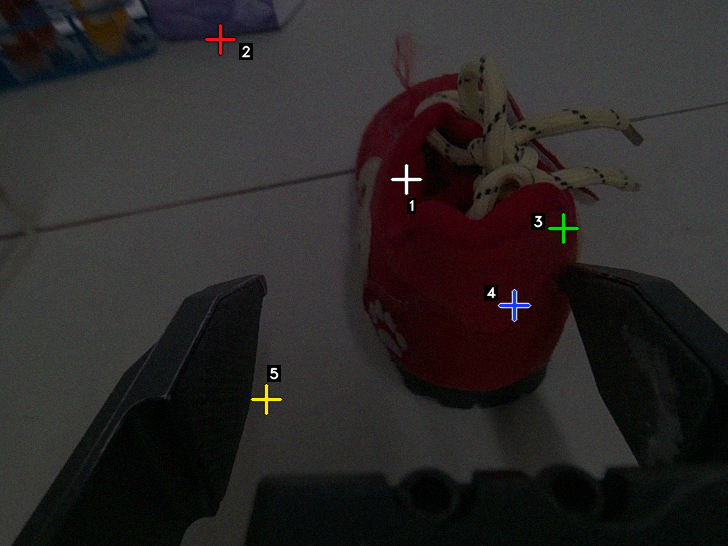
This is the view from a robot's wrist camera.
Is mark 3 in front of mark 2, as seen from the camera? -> yep
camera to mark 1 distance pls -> approximately 10.9 centimetres
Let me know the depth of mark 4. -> approximately 9.5 centimetres
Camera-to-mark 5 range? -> approximately 12.2 centimetres
